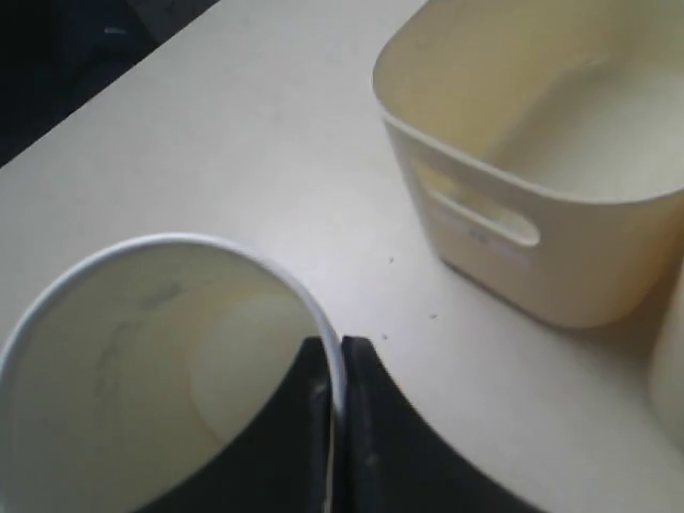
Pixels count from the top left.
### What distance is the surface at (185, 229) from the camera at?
0.482 m

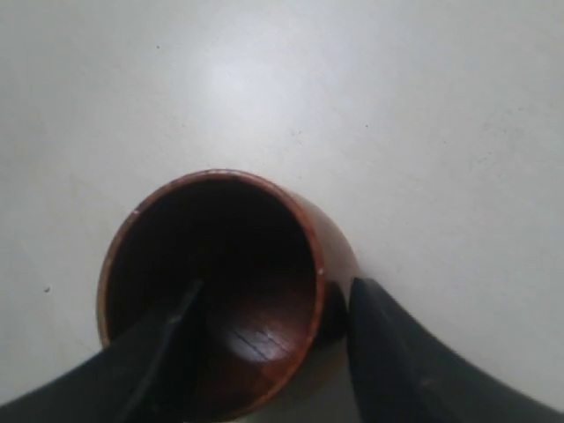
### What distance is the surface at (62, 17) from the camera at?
0.279 m

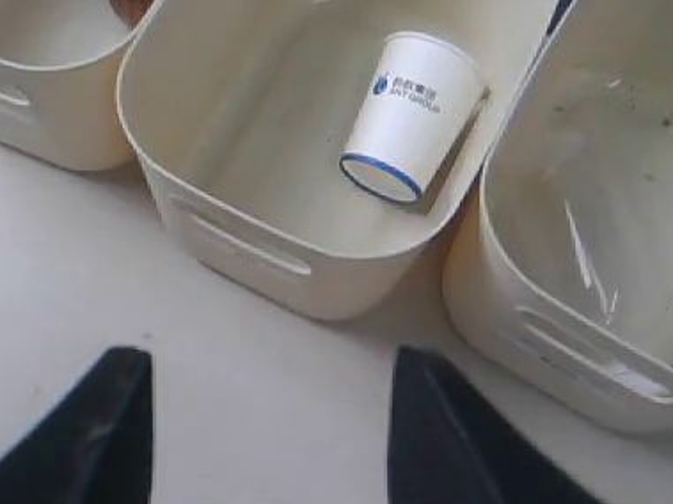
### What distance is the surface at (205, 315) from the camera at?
0.525 m

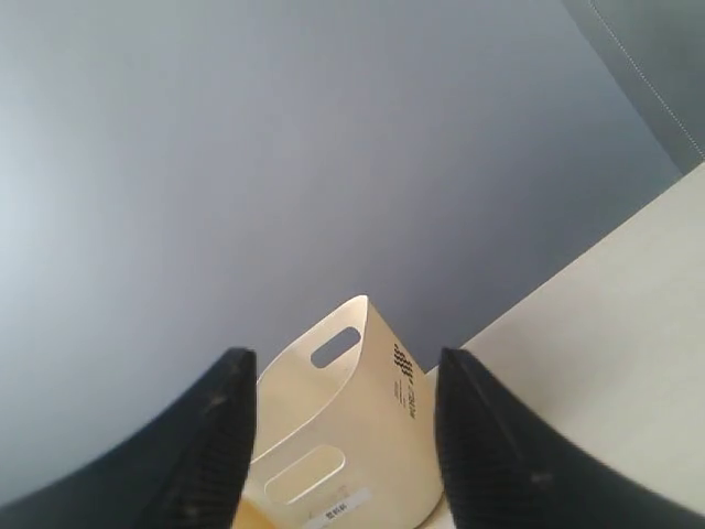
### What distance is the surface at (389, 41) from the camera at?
0.903 m

